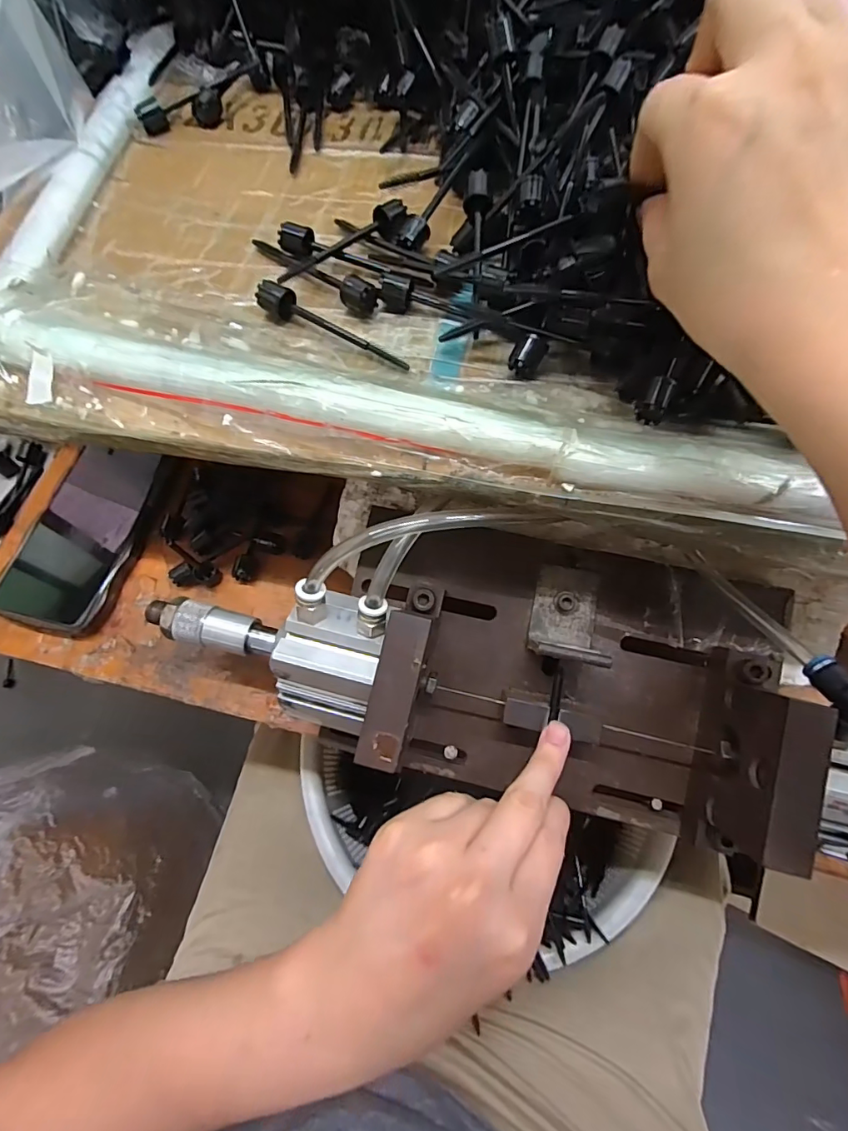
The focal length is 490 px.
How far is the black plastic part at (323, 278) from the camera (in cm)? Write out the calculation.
Edges: (256, 250), (377, 290)
Real size ≈ 6.8 cm
Size in the image = √((377 - 256)² + (290 - 250)²) = 127 px
Distance from the camera = focal length · real size / size in the image = 490 · 6.8 / 127 = 26.2 cm
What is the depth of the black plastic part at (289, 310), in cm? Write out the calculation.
Edges: (255, 298), (409, 364)
Real size ≈ 8.4 cm
Size in the image = √((409 - 255)² + (364 - 298)²) = 168 px
Distance from the camera = focal length · real size / size in the image = 490 · 8.4 / 168 = 24.5 cm
